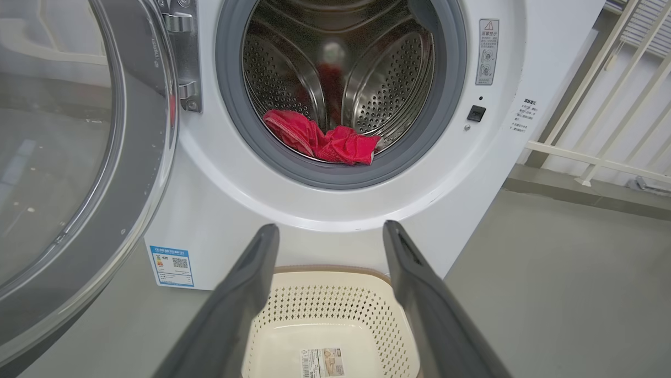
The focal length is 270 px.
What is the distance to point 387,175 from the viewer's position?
43.3 cm

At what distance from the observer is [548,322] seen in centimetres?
67.0

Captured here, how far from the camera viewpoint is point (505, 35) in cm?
32.9

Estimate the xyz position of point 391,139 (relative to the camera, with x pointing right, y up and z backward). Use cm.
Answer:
(9.5, 8.4, -45.9)

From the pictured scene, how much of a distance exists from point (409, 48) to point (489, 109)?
0.333 meters

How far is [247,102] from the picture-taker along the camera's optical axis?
368 millimetres

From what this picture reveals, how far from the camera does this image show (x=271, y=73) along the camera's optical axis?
2.105ft

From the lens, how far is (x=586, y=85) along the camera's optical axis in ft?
3.682

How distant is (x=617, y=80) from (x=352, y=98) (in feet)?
4.235

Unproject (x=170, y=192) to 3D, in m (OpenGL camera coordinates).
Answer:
(-0.248, -0.005, -0.404)

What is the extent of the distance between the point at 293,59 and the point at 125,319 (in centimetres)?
63.3

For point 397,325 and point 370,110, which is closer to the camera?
point 397,325

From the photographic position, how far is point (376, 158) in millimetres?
461

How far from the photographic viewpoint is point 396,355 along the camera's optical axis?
1.503ft

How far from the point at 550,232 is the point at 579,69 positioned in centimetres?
70.6

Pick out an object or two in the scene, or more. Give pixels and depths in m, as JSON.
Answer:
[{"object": "drum", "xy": [339, 72], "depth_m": 0.654}]

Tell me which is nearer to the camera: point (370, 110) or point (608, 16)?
point (370, 110)

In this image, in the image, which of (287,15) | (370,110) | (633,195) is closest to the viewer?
(287,15)
